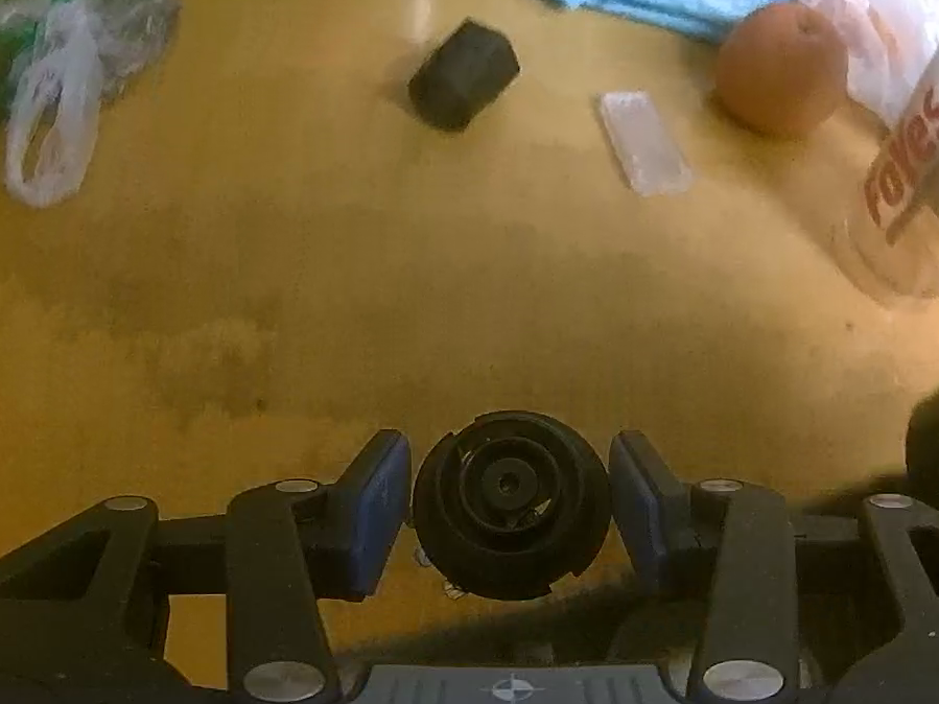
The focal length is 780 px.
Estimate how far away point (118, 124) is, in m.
0.374
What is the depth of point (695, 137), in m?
0.425
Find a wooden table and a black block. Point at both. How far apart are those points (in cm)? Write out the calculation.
Wooden table: pixel (413, 245), depth ≈ 35.6 cm
Black block: pixel (464, 76), depth ≈ 37.3 cm
Gap across the image ≈ 8.7 cm
Depth gap = 37.3 - 35.6 = 1.7 cm
Total distance = √(gap across the image² + depth gap²) = √(8.7² + 1.7²) = 8.9 cm
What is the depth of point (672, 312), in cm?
35.4
